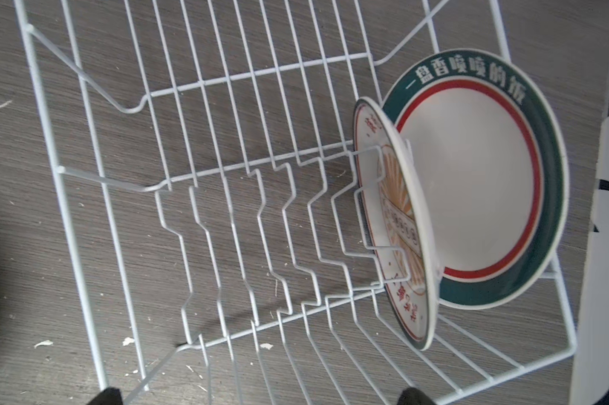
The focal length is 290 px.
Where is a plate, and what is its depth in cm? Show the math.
Pixel: (472, 114)
Edges: (450, 50), (522, 291)
Span in the image = √((522 − 450)² + (291 − 50)²) = 252 px
True span ≈ 15.3 cm
Depth = focal length × true span ÷ span in the image = 290 × 15.3 ÷ 252 = 17.6 cm
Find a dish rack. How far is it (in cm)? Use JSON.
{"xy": [327, 318], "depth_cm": 30.3}
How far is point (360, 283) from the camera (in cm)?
30.9
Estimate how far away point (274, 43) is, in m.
0.302
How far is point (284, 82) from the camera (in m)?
0.302
